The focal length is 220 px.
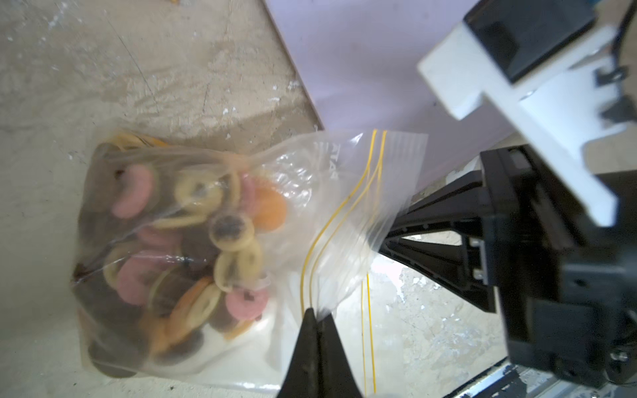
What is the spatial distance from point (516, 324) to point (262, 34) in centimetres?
24.8

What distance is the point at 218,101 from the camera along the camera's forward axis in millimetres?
185

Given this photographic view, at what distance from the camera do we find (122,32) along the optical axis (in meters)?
0.173

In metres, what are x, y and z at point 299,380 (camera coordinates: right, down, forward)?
(-0.005, 0.047, 0.061)

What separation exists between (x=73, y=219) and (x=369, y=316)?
0.807 ft

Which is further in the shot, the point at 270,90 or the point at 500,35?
the point at 270,90

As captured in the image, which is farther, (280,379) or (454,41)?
(280,379)

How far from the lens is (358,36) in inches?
8.14

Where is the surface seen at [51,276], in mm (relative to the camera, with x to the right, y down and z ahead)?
(-190, 54, 159)

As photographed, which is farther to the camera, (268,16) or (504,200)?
(268,16)

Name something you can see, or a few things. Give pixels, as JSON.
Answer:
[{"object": "cookies", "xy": [179, 241]}, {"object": "clear ziploc bag", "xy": [344, 193]}]

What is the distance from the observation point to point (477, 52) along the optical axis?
0.270 ft

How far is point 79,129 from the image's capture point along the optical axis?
0.165 m

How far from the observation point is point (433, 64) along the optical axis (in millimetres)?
91

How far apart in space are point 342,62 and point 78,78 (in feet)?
0.678

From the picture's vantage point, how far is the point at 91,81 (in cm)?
16.7

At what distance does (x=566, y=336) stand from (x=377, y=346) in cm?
15.0

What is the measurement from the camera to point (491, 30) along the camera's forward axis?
0.259ft
